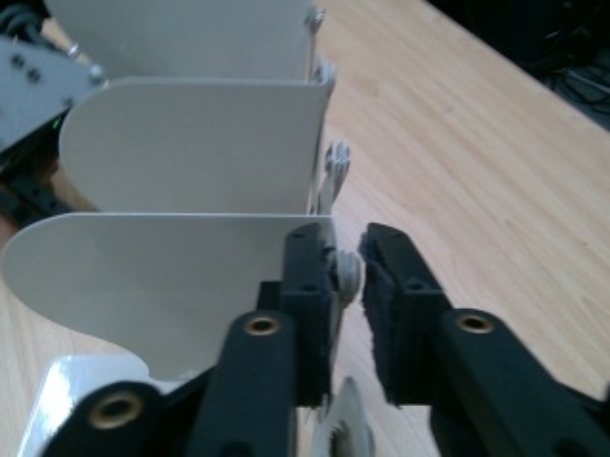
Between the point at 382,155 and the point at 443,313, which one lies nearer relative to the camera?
the point at 443,313

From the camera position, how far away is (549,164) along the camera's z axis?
1.193 feet

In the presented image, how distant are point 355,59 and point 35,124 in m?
0.343

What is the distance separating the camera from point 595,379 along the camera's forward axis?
0.248 meters

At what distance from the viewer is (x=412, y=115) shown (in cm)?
39.0

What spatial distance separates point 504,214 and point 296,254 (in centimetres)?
28.0

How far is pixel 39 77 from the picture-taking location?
0.565 ft

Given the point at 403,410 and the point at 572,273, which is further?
the point at 572,273

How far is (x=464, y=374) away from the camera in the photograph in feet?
0.195

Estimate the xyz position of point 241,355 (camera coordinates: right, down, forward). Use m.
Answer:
(-0.009, 0.019, 0.061)

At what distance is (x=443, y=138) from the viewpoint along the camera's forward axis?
37.3cm

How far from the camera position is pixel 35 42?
7.15 inches

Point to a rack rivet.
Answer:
[345, 273]

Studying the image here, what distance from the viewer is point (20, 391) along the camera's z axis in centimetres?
22.0

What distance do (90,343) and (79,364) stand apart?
1.2 centimetres

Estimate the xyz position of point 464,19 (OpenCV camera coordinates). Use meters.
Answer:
(0.569, -0.746, 1.465)

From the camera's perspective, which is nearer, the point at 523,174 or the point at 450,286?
the point at 450,286

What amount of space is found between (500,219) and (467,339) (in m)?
0.285
